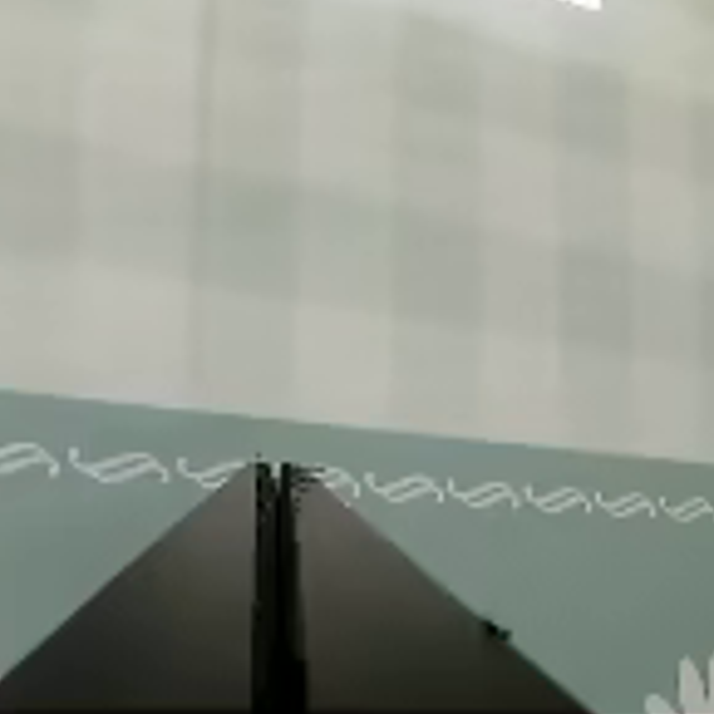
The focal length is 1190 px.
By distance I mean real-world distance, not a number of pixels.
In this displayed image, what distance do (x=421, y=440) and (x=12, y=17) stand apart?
19.1cm

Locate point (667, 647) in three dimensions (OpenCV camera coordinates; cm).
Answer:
(11.7, 11.0, 45.6)

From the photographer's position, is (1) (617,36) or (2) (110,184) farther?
(1) (617,36)

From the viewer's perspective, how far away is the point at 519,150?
453 millimetres

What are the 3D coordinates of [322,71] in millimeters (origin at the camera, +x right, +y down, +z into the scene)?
(-12, -99, 406)

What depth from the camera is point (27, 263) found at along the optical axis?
0.338 metres

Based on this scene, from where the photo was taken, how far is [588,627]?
43.6cm

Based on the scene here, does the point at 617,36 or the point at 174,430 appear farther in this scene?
the point at 617,36

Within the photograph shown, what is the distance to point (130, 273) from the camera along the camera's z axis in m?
0.356

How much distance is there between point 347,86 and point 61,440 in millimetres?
162

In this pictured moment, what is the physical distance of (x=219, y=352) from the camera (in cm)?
36.9

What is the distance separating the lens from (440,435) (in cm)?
41.3

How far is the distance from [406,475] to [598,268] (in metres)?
0.125

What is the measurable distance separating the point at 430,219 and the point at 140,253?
0.375 ft

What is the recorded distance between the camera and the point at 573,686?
1.407 ft

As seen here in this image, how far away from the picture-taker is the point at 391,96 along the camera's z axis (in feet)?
1.384

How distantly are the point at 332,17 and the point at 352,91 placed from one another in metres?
0.027

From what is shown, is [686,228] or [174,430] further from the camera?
[686,228]

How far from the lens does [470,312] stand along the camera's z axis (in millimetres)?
427

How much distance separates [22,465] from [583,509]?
0.213 m

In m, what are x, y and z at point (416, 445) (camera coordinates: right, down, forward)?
(0.020, 0.030, 0.406)
